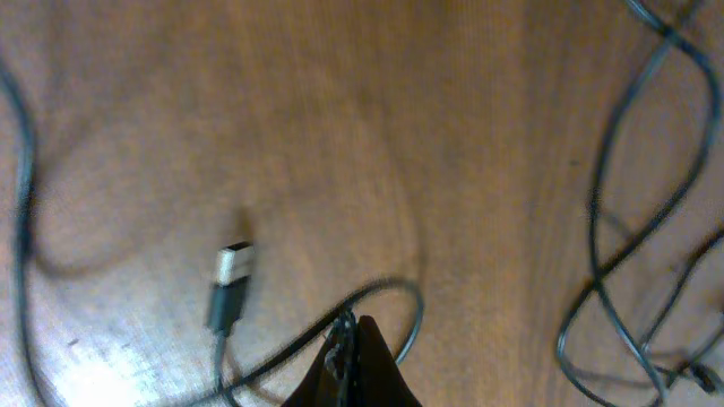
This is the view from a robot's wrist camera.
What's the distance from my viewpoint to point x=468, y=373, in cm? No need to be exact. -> 19 cm
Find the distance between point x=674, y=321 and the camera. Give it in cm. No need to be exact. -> 21 cm
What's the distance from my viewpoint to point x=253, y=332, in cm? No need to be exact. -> 15 cm
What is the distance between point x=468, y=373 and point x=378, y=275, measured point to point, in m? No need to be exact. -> 0.08 m
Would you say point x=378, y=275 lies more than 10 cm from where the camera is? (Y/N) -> Y
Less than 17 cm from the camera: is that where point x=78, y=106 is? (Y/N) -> Y
